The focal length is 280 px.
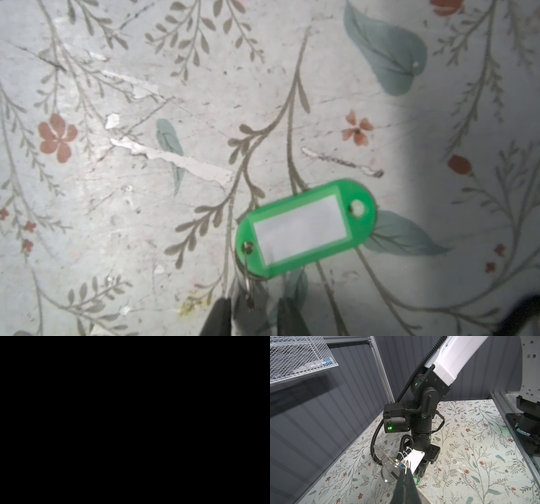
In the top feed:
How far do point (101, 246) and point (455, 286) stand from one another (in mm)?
127

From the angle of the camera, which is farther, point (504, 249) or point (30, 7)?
point (504, 249)

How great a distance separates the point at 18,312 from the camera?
100mm

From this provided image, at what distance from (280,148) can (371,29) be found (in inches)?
1.89

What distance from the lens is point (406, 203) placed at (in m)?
0.103

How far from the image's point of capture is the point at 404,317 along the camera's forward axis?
109mm

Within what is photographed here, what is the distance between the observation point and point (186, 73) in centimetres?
9.2

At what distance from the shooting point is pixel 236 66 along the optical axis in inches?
3.65

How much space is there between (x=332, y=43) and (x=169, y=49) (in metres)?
0.054

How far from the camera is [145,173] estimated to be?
9.6 cm

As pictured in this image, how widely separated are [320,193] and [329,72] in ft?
0.126

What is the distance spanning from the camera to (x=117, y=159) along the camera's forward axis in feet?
0.310

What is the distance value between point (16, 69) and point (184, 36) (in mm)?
57

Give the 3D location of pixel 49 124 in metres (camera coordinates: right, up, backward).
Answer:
(-0.075, 0.014, -0.091)

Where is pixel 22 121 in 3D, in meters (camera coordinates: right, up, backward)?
(-0.084, 0.015, -0.091)

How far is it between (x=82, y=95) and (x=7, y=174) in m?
0.037

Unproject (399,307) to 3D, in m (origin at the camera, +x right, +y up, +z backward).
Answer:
(0.047, -0.047, -0.108)

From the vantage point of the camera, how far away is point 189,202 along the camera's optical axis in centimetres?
9.8

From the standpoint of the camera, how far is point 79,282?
0.100 meters
